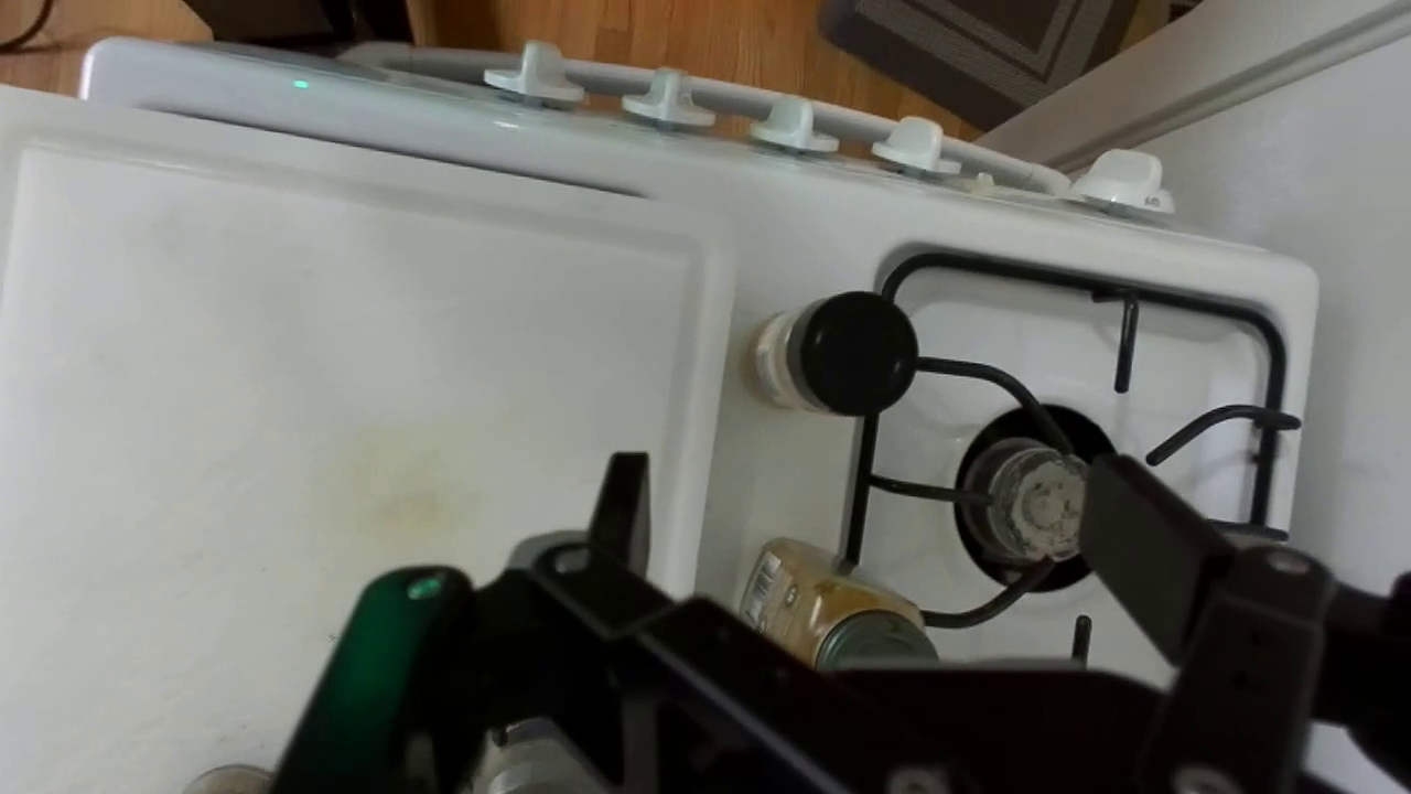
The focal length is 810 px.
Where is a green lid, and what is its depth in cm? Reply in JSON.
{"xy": [880, 642], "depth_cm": 28.9}
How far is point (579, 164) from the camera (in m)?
0.36
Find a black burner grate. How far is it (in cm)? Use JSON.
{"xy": [1277, 365], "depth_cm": 48.3}
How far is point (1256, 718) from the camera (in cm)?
7.9
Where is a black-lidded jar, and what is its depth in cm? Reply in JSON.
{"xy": [859, 353], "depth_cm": 29.4}
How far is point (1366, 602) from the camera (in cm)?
11.5
